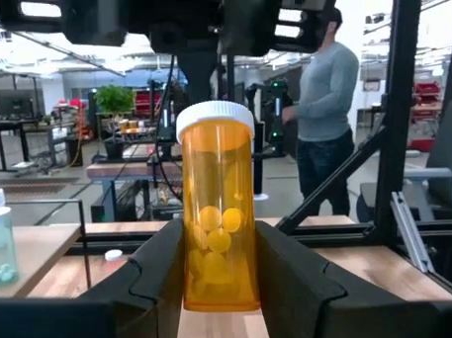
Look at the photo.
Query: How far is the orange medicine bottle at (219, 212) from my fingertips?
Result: approx. 1.6 cm
